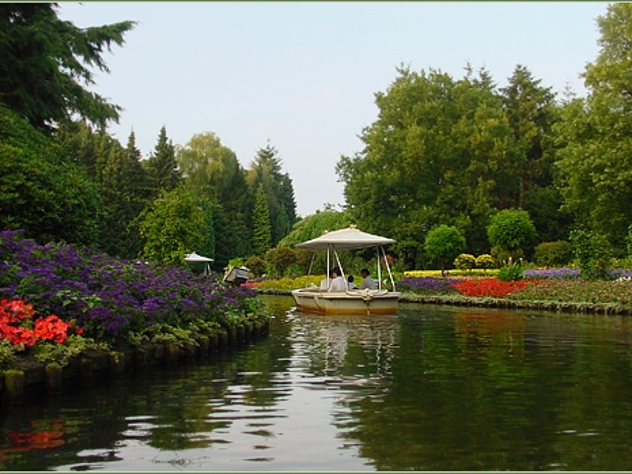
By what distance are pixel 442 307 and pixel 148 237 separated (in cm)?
1016

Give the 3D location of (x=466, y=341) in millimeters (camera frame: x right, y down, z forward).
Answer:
(2698, 1874, 14375)

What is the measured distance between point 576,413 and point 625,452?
154 centimetres

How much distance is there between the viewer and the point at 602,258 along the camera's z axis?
2766 centimetres

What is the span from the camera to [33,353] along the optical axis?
327 inches

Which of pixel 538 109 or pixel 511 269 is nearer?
pixel 511 269

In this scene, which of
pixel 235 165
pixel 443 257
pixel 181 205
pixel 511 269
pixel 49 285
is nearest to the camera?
pixel 49 285

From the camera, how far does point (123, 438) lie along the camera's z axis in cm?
617

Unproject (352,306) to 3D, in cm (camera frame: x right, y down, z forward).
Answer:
(101, 192, 2210)

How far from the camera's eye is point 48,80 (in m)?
19.4

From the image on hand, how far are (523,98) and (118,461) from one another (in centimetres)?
5636

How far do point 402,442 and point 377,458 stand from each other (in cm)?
54

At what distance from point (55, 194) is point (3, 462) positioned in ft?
30.2

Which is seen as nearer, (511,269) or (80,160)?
(511,269)

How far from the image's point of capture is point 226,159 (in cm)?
7648

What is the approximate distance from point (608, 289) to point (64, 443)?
66.7ft

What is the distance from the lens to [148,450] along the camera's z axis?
5744 mm

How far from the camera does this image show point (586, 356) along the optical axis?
38.4 feet

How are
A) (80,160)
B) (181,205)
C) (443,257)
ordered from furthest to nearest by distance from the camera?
1. (80,160)
2. (443,257)
3. (181,205)

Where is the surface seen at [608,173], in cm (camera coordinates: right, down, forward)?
(1216, -266, 3366)

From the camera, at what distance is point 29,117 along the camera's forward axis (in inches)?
756

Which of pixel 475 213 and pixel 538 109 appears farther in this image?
pixel 538 109

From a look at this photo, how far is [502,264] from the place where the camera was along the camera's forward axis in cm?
4157
